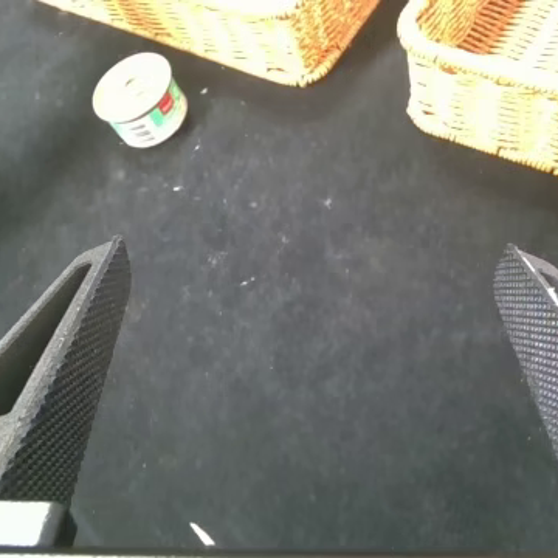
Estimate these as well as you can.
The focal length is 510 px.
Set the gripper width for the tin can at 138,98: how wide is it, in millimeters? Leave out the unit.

62

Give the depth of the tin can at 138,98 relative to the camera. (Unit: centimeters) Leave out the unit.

37.8

